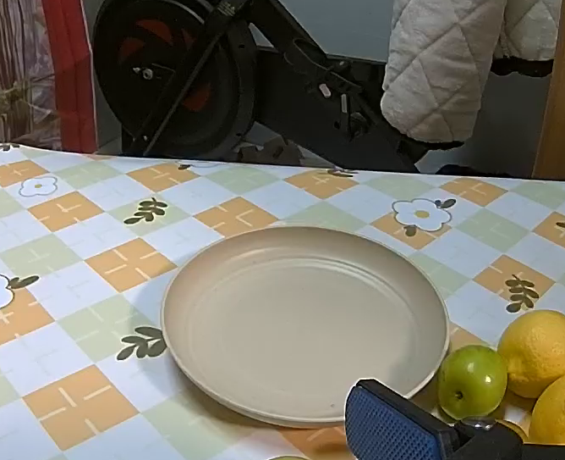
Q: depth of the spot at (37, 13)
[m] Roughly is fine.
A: 1.05 m
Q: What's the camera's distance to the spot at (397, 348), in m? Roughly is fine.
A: 0.43 m
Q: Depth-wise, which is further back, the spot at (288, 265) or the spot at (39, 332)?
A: the spot at (288, 265)
